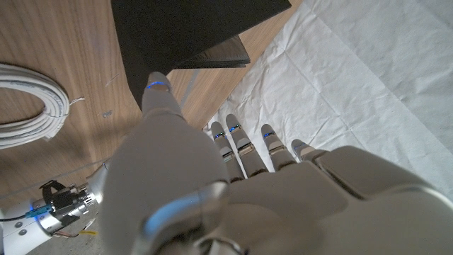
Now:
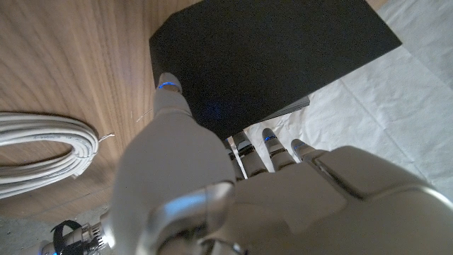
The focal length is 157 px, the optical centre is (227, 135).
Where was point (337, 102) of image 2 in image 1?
[286, 74]
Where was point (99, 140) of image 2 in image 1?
[69, 103]
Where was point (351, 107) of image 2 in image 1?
[296, 77]
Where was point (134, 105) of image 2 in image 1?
[102, 67]
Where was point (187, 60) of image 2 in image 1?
[143, 13]
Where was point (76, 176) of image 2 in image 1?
[48, 138]
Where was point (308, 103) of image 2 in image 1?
[247, 62]
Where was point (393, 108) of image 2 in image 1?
[323, 75]
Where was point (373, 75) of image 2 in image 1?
[308, 49]
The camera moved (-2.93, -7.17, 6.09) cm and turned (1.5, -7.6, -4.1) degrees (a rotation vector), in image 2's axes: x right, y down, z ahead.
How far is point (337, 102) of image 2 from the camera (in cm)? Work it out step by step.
In image 1: (286, 74)
Lens distortion: small, but non-square pixels can throw off triangulation
Estimated depth ~ 43.6 cm
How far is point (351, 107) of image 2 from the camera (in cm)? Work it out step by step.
In image 1: (296, 77)
Lens distortion: small, but non-square pixels can throw off triangulation
Estimated depth ~ 41.6 cm
